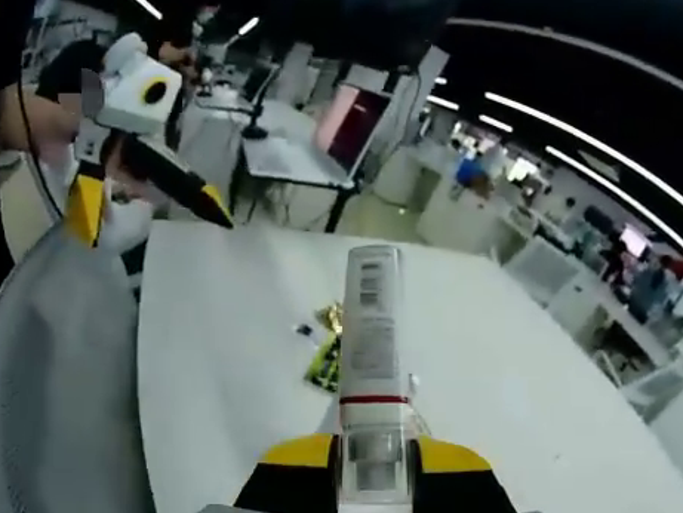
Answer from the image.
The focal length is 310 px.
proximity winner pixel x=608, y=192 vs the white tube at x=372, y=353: the white tube at x=372, y=353
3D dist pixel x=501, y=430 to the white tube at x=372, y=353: 46 centimetres
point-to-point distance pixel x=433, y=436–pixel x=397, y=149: 377 centimetres
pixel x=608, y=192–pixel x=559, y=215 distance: 110 centimetres
